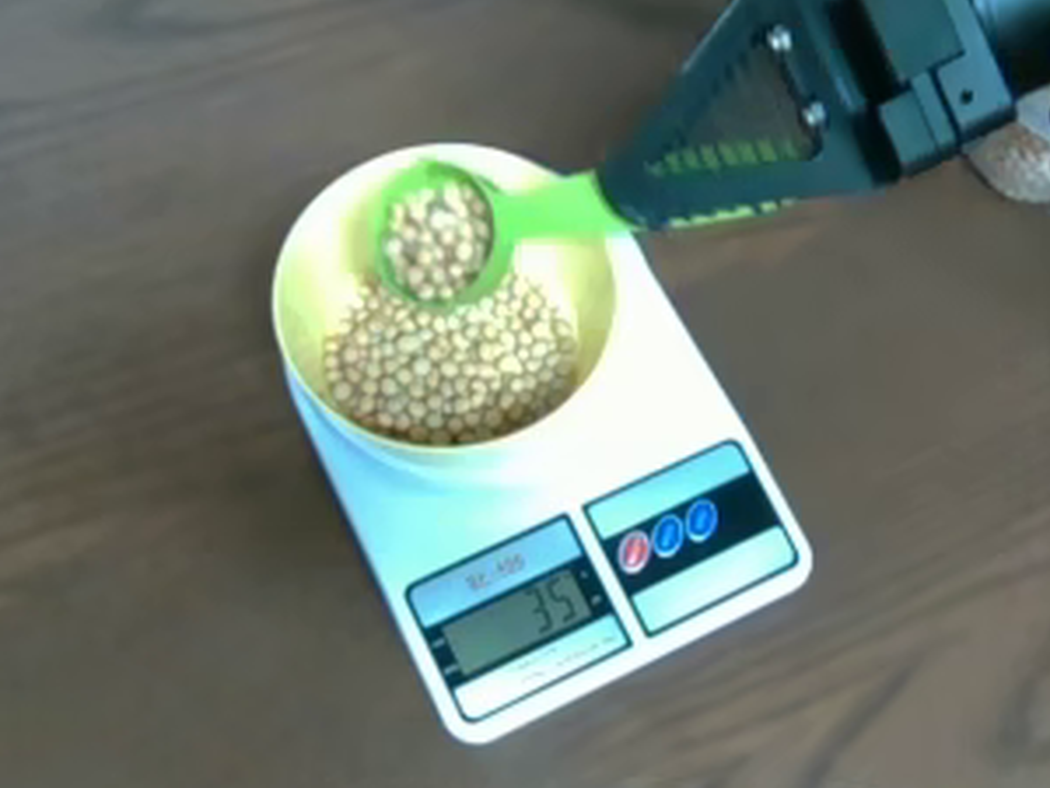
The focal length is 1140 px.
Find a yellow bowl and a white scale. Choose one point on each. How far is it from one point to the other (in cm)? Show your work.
Yellow bowl: pixel (327, 253), depth ≈ 40.8 cm
White scale: pixel (568, 565), depth ≈ 42.1 cm
Difference in the image plane ≈ 14.2 cm
Depth difference = 42.1 - 40.8 = 1.3 cm
Distance = sqrt(difference in the image plane^2 + depth difference^2) = sqrt(14.2^2 + 1.3^2) = 14.3 cm
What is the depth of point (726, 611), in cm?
42.4
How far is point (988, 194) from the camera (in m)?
0.51
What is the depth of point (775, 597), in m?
0.43
